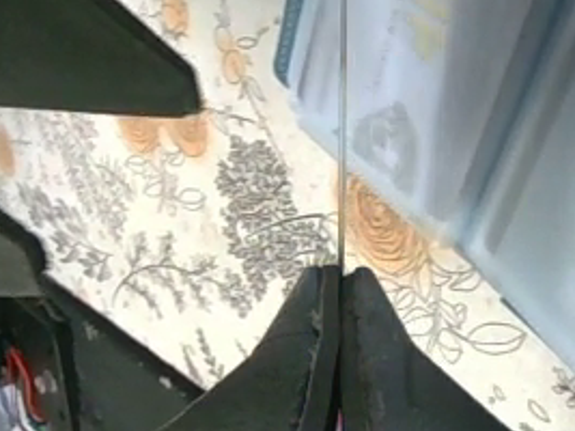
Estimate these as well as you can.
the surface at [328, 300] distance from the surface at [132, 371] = 338mm.
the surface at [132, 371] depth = 445mm.
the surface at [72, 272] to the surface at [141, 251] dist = 91mm.
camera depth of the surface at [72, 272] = 482mm.
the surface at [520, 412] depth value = 238mm.
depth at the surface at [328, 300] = 121mm.
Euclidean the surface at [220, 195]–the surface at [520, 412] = 140mm.
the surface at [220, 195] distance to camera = 335mm.
